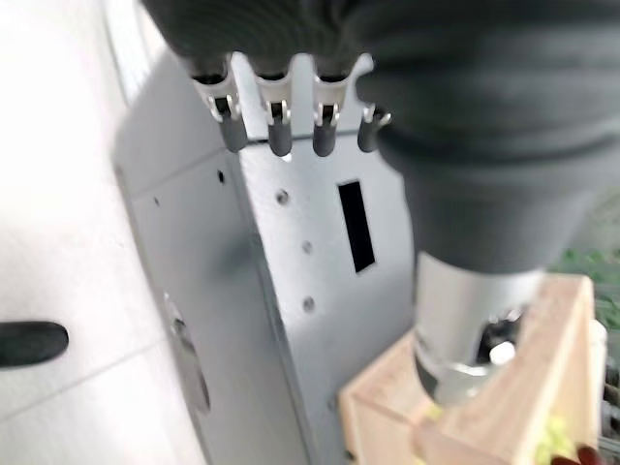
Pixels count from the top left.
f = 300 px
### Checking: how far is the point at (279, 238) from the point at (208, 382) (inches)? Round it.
About 13 inches, straight-line.

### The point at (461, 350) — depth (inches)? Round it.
Its depth is about 3 inches.

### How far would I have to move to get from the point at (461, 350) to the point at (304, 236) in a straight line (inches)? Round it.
They're about 8 inches apart.

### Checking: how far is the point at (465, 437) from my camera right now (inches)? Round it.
Roughly 8 inches from the viewpoint.

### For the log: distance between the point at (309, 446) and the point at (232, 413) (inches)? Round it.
My estimate is 8 inches.

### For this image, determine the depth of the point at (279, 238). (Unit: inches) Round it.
Roughly 10 inches from the viewpoint.

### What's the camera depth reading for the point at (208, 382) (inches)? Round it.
The depth is 18 inches.

